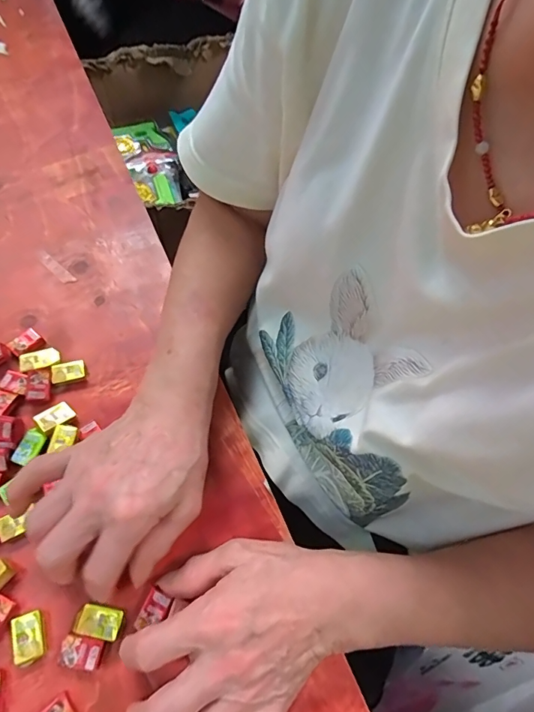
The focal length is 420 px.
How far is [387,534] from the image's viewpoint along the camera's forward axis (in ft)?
1.053

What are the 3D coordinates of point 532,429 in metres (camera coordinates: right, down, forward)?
(0.116, 0.032, 0.183)

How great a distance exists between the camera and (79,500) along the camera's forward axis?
249 mm

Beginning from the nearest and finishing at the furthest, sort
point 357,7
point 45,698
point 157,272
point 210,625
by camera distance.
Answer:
point 357,7 < point 210,625 < point 45,698 < point 157,272

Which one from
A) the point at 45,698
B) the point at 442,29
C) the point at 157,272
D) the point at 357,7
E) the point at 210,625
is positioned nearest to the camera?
the point at 442,29

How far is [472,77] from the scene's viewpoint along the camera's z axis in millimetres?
160

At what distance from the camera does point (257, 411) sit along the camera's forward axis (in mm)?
365

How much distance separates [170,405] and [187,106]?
80.9 centimetres

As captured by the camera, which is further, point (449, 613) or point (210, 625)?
point (449, 613)

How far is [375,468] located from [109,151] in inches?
18.03

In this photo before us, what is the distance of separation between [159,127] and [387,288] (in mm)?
780

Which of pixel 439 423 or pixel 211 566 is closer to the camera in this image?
pixel 439 423

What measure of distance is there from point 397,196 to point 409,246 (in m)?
0.025

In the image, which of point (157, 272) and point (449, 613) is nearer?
point (449, 613)

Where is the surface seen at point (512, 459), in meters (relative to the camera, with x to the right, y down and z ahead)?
(0.116, 0.049, 0.197)

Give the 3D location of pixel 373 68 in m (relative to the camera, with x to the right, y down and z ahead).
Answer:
(0.050, -0.136, 0.198)

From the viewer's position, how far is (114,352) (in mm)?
365

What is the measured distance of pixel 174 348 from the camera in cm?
30.6

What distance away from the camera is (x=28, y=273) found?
40.0 centimetres

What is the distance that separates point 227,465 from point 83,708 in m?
0.167

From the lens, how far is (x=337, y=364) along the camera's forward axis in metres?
0.289

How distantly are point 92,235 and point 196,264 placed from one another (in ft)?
0.522

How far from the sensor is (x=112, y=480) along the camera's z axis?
0.249 metres
